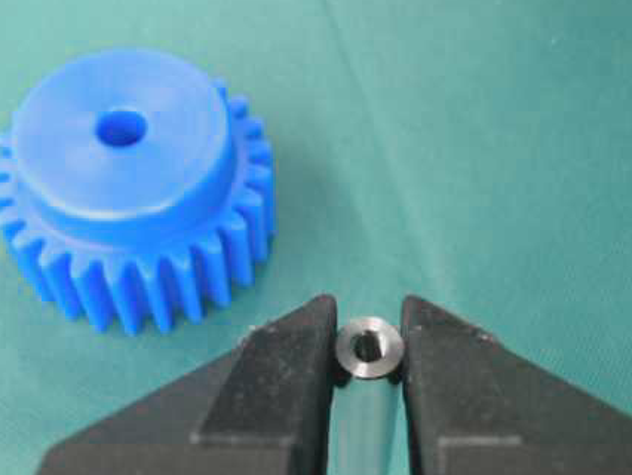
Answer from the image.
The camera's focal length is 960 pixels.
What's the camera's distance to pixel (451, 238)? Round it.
Approximately 30 cm
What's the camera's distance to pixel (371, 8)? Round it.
Approximately 36 cm
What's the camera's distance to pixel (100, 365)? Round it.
Approximately 27 cm
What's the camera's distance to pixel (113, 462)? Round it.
Approximately 9 cm
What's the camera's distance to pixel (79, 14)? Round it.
Approximately 35 cm
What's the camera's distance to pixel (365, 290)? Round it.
Approximately 29 cm
